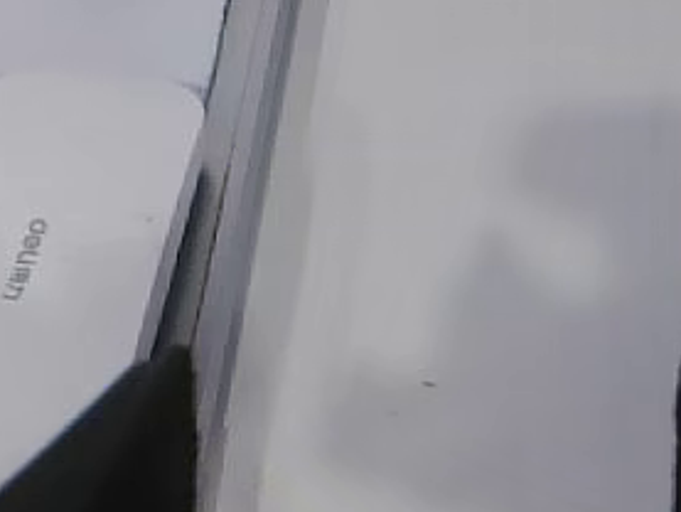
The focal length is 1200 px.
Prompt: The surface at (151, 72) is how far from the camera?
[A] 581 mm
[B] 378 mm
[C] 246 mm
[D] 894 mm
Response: B

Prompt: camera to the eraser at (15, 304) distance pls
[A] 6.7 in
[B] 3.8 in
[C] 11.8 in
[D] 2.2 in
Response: C

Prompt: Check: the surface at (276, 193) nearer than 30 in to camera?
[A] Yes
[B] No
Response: A

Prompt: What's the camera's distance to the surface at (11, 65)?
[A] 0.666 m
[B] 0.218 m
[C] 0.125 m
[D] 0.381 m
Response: D

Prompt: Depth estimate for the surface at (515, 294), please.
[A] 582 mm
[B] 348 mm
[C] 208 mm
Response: B

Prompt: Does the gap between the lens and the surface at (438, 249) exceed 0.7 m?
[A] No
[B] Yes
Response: A

